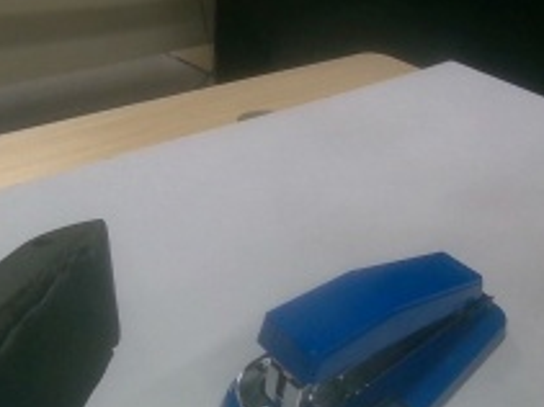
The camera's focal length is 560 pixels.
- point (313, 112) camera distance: 0.450 m
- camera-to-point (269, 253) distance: 0.292 m
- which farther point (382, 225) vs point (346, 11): point (346, 11)
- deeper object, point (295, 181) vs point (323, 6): point (323, 6)
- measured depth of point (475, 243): 0.317 m
